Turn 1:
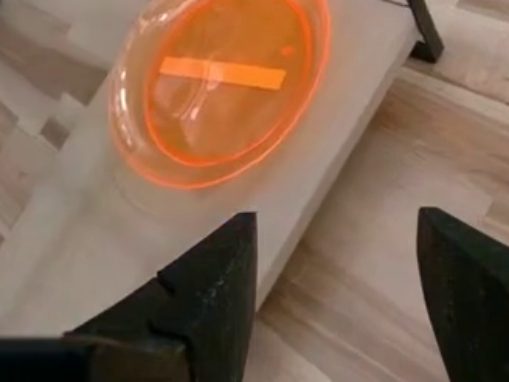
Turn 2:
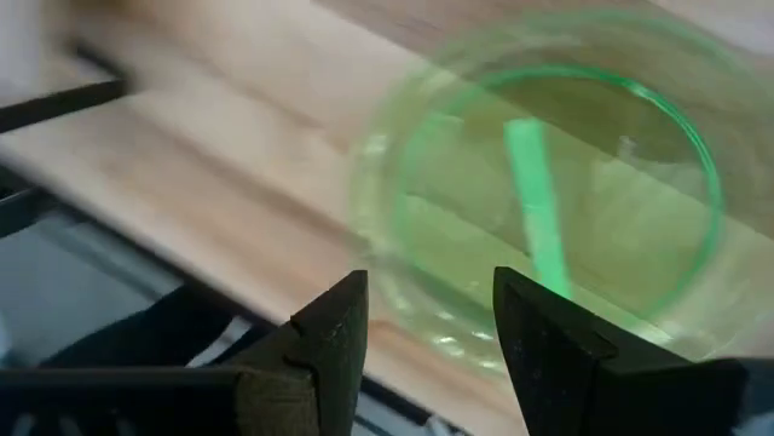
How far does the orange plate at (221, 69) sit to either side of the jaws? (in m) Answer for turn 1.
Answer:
0.055 m to the left
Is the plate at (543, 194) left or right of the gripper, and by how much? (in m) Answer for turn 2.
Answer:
0.049 m to the right
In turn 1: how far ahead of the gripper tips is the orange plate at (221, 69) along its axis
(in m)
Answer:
0.218 m
